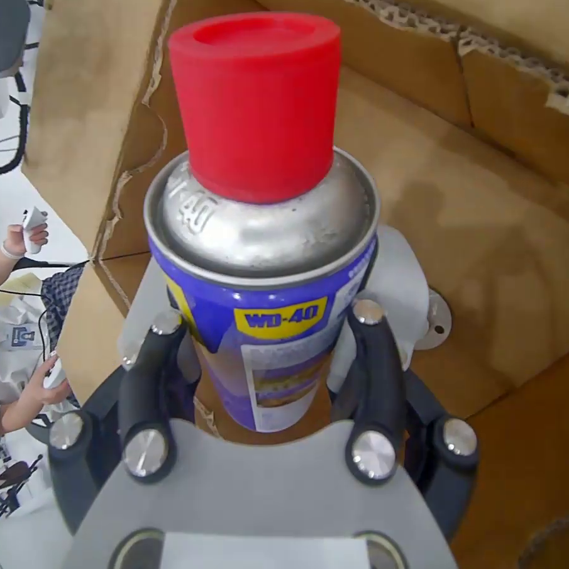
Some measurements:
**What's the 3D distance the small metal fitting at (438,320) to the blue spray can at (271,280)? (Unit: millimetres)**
Roughly 214 millimetres.

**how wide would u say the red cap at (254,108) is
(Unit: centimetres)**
Just about 3.3 centimetres.

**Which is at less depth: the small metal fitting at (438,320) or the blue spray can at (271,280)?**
That's the blue spray can.

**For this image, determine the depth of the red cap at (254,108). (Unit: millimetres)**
It's about 55 millimetres away.

